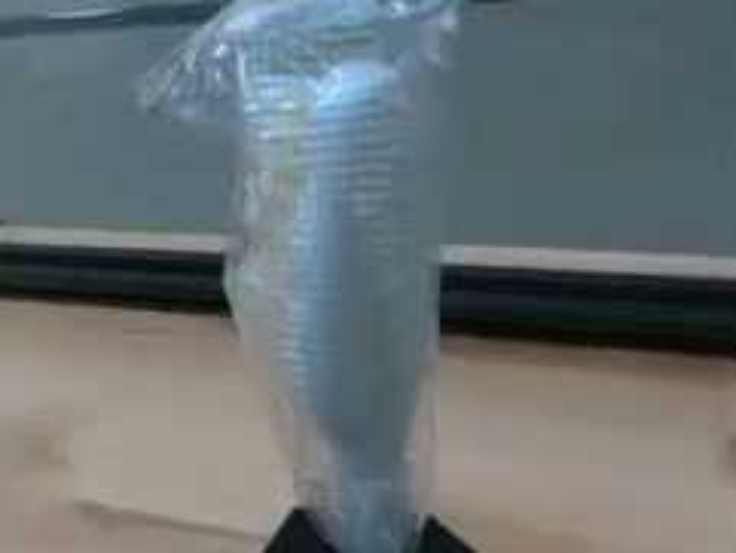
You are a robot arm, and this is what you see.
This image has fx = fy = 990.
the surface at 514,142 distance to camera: 168.4 centimetres
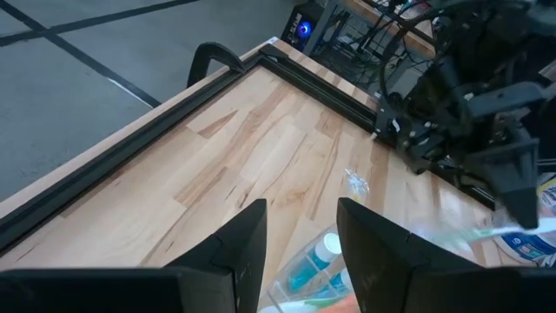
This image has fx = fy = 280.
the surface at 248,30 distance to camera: 277.8 centimetres
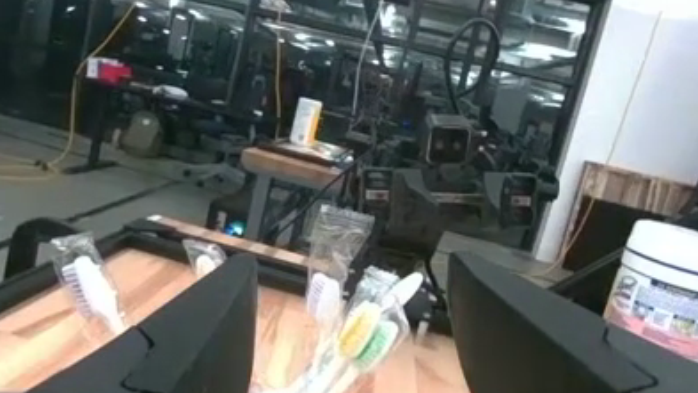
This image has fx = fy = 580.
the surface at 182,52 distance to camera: 471.2 centimetres
